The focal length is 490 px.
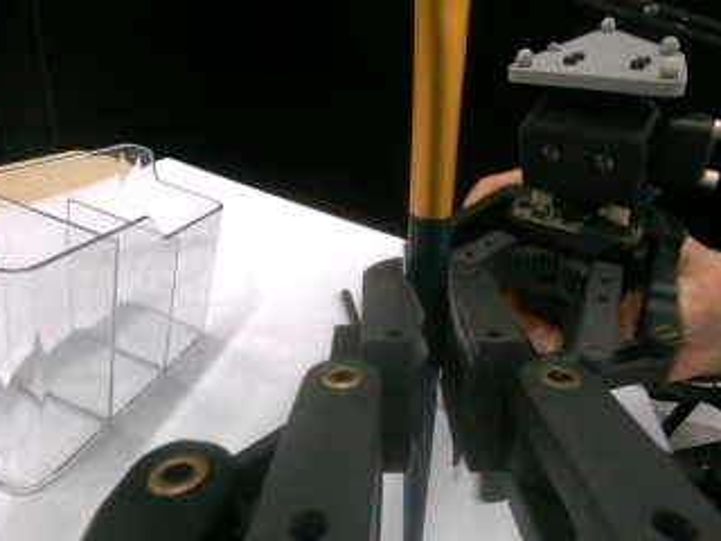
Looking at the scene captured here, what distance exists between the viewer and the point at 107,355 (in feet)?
0.668

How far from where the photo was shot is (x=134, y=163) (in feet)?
0.836

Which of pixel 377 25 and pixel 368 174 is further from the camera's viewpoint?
pixel 368 174

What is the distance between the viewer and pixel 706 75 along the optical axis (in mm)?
706

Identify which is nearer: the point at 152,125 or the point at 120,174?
the point at 120,174

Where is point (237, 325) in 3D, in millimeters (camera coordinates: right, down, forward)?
(-78, 35, 313)

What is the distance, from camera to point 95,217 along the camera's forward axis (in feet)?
0.762

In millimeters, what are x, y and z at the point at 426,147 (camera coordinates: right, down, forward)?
(10, -18, 71)

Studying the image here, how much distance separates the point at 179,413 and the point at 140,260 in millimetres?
86

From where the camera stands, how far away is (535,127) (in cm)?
16.0

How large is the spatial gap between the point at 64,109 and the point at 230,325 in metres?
0.999

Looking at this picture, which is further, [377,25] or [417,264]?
[377,25]

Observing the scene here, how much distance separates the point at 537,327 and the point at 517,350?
0.435 feet

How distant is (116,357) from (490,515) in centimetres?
18.8

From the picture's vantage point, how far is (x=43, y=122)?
106.9 centimetres

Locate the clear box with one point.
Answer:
(43, 327)

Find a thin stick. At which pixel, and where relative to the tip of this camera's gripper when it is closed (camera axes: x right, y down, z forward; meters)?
[435, 116], offset (-0.003, -0.029, -0.044)

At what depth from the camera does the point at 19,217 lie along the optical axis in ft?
0.621

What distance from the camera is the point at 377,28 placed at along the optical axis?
75.2cm
